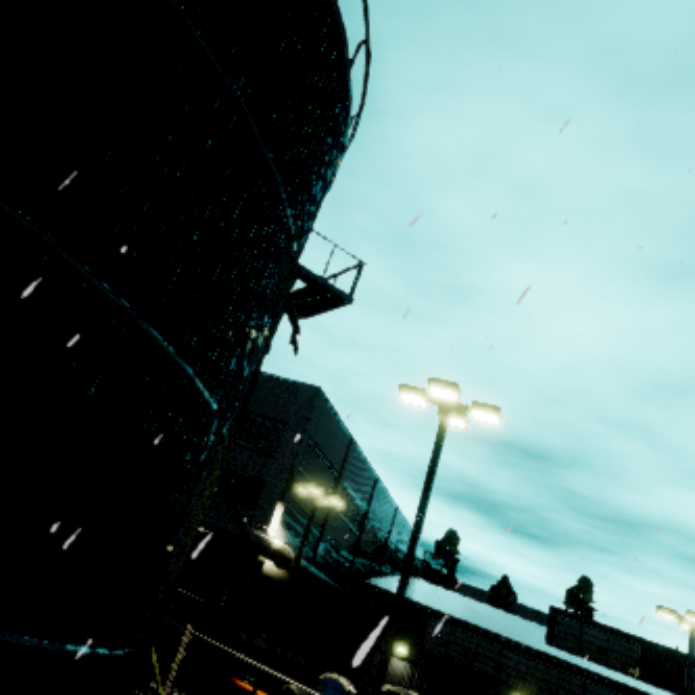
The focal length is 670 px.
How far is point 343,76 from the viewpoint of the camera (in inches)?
433

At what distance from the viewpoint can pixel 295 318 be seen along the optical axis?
13.1 meters

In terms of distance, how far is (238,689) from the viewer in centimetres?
3244

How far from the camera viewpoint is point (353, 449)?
1755 inches

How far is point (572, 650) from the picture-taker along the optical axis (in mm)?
41569

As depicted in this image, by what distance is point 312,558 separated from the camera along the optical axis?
41489mm

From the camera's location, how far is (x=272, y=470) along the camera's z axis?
117ft

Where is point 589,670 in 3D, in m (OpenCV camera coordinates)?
(11.25, 15.28, 38.04)

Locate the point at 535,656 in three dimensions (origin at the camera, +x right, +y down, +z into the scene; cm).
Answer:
(895, 1514, 3889)

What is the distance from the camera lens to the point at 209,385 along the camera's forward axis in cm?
896

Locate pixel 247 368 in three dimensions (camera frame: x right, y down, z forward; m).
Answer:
(-1.66, 0.30, 10.70)

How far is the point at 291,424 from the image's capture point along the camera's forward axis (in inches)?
1437
